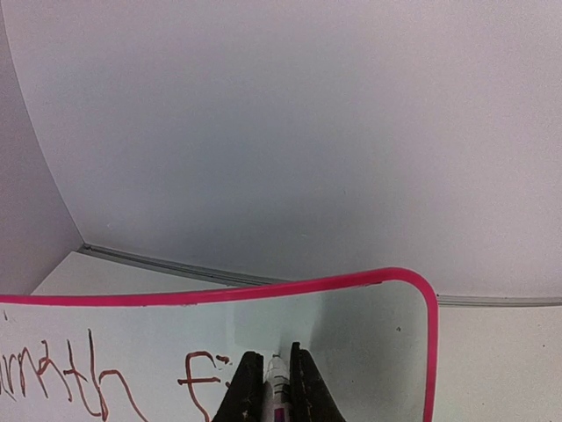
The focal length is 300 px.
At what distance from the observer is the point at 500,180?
32.2 cm

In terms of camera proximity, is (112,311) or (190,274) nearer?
(112,311)

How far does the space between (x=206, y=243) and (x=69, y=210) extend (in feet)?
1.40

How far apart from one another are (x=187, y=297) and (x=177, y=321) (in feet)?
0.05

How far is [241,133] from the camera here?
0.41 metres

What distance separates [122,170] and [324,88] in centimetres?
39.8

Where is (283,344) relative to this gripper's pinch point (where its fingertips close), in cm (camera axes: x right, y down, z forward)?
(0.2, 1.3, 4.4)

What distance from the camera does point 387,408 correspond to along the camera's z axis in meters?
0.13

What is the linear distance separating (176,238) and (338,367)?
0.50 meters

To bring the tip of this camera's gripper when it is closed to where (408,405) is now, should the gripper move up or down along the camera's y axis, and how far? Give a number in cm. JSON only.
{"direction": "down", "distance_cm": 5.6}

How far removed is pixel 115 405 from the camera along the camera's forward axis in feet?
0.48

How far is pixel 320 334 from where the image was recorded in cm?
13.7

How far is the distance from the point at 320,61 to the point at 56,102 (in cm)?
51.8

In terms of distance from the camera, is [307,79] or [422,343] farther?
[307,79]

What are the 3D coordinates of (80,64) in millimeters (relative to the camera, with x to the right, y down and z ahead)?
(-340, -257, 411)

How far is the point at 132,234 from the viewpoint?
0.62 meters

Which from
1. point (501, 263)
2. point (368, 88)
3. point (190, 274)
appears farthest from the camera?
point (190, 274)

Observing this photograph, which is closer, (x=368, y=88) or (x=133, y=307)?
(x=133, y=307)

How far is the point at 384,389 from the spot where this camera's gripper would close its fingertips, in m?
0.08

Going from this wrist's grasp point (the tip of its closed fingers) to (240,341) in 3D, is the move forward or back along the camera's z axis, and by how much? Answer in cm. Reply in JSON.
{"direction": "forward", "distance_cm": 4.6}

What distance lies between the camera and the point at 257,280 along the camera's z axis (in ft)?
1.81

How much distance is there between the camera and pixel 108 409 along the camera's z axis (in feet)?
0.48

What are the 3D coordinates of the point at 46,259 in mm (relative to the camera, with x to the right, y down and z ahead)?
(-569, 120, 603)

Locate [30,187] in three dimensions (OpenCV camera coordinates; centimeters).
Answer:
(-58.0, -5.7, 55.6)

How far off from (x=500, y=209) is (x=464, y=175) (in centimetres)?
8.2

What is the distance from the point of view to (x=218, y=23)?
324 mm

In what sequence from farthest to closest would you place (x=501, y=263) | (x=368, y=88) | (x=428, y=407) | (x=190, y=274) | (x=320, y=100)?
(x=190, y=274) → (x=501, y=263) → (x=320, y=100) → (x=368, y=88) → (x=428, y=407)
